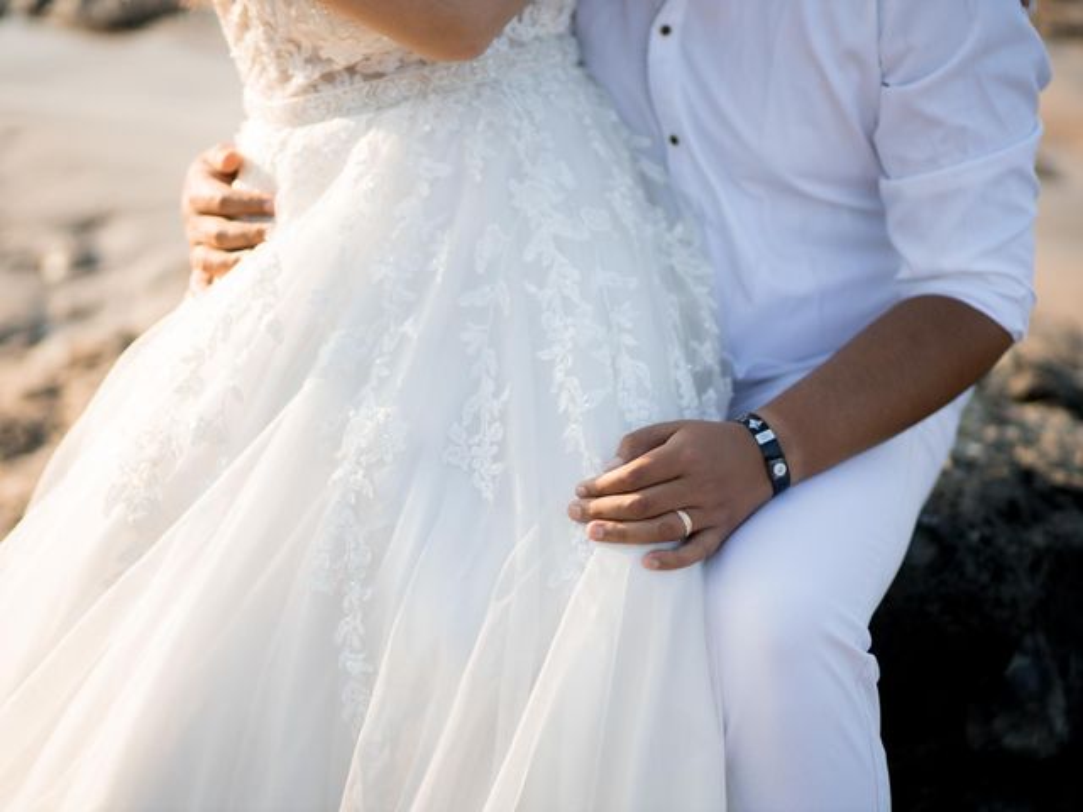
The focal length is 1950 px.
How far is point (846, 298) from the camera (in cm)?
175.5
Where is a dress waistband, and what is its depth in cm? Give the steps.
Pixel: (417, 82)
Opposite edges: (251, 115), (576, 48)
Size in pixels = √((576 − 251)² + (115 − 48)²) = 332 px
True size ≈ 28.0 cm
Depth = focal length × true size ÷ size in pixels = 1950 × 28.0 ÷ 332 = 164.5 cm
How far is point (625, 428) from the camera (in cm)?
155.2
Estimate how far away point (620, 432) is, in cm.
154.7
